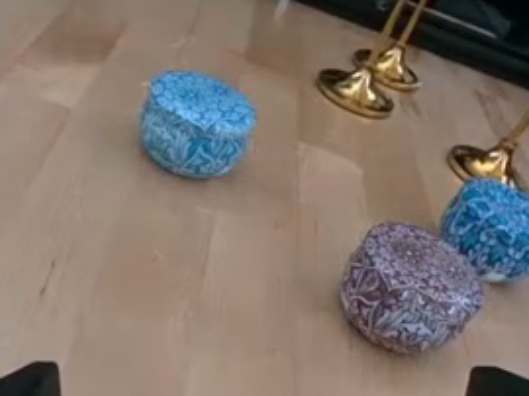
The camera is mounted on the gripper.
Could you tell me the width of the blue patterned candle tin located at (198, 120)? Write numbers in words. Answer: sixty millimetres
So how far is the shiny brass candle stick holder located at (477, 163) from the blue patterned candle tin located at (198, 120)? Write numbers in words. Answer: two hundred sixty-four millimetres
